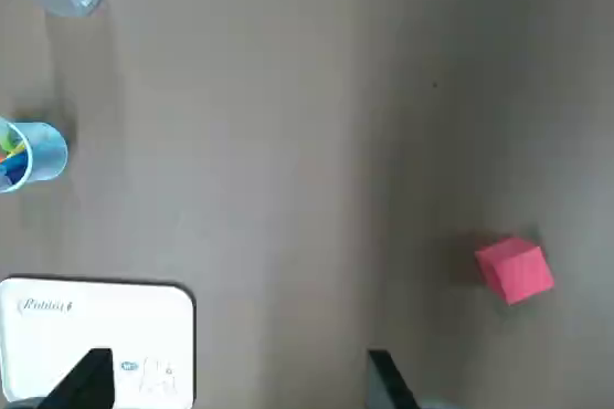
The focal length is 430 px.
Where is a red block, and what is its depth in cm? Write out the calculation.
Location: (514, 269)
Endpoints: (485, 281), (544, 256)
Span in pixels = √((544 - 485)² + (281 - 256)²) = 64 px
Real span ≈ 8.0 cm
Distance = focal length × real span / span in pixels = 430 × 8.0 / 64 = 53.8 cm
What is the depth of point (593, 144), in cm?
57.2
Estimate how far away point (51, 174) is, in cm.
59.1
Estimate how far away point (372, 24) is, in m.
0.556
